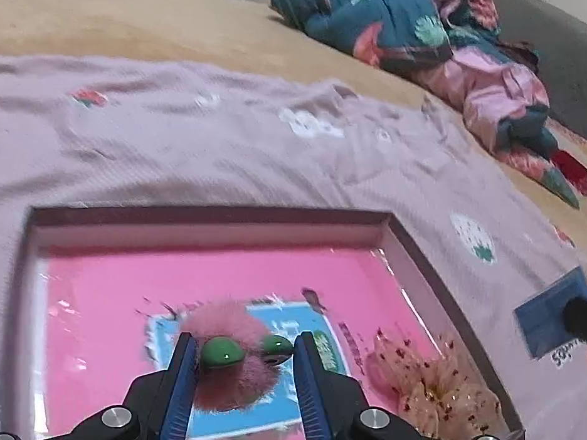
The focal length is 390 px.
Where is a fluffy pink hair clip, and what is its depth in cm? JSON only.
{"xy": [242, 358], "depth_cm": 12.0}
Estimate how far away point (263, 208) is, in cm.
29.3
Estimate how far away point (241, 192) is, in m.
0.34
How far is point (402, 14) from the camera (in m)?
0.92
